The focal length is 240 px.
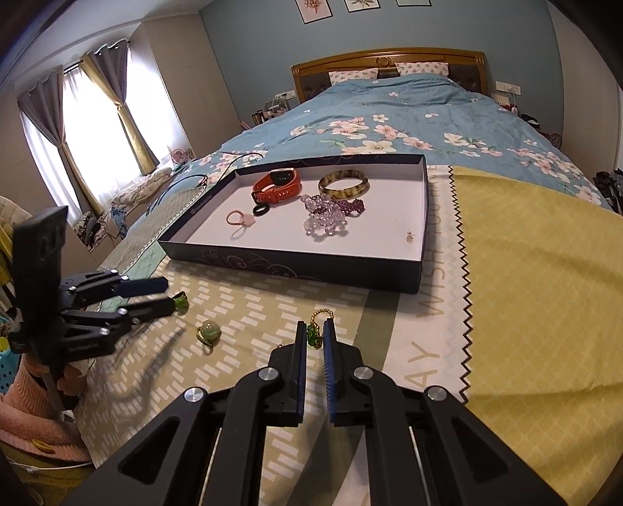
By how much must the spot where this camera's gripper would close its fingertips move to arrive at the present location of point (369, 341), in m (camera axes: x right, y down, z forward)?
(0.035, 0.009, 0.014)

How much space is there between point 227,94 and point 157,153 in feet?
3.62

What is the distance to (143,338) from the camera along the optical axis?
0.629 feet

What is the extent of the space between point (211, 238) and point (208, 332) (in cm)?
15.3

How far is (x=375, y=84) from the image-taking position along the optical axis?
1.38 m

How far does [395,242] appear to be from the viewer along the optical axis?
0.645 feet

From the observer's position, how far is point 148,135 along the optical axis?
5.941ft

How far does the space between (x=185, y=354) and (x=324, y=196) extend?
0.715 feet

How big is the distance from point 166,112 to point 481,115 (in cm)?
271.0

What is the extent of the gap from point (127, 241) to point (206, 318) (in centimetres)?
37.3

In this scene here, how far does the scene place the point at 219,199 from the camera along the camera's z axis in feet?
1.14

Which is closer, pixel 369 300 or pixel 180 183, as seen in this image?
pixel 369 300

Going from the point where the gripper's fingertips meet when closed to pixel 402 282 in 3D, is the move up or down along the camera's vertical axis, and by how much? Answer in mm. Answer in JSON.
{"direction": "up", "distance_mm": 28}

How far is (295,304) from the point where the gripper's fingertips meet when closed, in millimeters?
52

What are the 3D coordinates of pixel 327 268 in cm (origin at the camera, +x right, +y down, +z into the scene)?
(1.0, -0.1, 17.1)

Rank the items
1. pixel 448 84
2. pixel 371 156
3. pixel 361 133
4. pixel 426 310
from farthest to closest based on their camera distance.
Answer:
pixel 448 84 → pixel 361 133 → pixel 371 156 → pixel 426 310

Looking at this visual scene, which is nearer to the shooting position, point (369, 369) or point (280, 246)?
point (369, 369)

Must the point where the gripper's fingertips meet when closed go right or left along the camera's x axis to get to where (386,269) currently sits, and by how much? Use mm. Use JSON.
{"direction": "right", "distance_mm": 46}

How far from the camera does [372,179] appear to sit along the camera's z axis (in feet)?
0.92

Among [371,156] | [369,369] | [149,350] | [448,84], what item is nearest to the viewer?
[369,369]

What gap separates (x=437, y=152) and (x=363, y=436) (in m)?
0.61

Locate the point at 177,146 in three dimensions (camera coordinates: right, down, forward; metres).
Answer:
(-1.512, -1.373, 2.099)

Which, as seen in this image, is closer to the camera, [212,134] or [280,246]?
[280,246]

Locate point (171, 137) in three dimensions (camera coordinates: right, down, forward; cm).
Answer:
(-156.2, -146.4, 201.6)

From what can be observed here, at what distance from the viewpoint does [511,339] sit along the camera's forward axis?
0.11 metres

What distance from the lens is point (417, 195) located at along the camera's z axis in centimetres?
23.8

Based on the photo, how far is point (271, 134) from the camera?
1.06m
